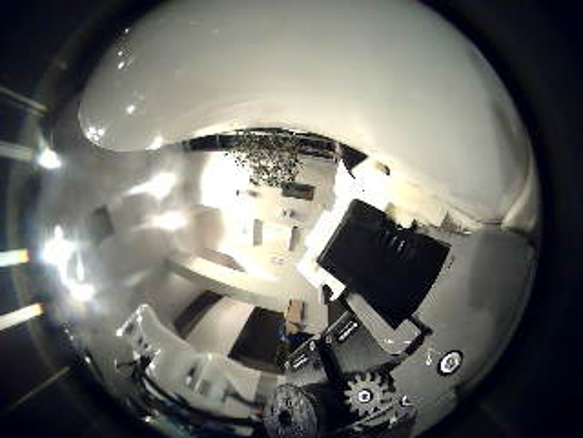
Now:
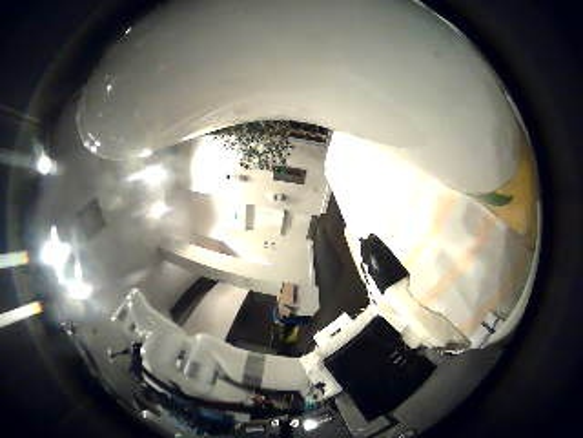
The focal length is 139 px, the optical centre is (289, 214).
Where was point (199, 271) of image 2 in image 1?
[205, 284]
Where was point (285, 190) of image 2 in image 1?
[293, 206]
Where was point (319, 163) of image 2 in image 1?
[328, 179]
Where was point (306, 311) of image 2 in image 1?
[314, 328]
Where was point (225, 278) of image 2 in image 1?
[230, 292]
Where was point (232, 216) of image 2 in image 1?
[240, 230]
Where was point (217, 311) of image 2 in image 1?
[221, 326]
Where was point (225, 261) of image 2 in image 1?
[231, 276]
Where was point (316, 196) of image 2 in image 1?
[324, 212]
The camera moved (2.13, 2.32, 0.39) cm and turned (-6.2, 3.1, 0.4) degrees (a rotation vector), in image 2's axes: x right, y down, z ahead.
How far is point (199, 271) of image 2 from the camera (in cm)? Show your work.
Same point in image 1: (205, 284)
Lens distortion: too large to triangulate
Estimated depth ≈ 304.0 cm
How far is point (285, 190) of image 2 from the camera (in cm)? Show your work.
Same point in image 1: (293, 206)
Lens distortion: small
With the camera's turn undone = (293, 206) rotated by (6.2, -3.1, -0.4) degrees = (285, 191)
Disparity in y = 191 − 190 = 1 px, too small to triangulate
Estimated depth ≈ 309.3 cm
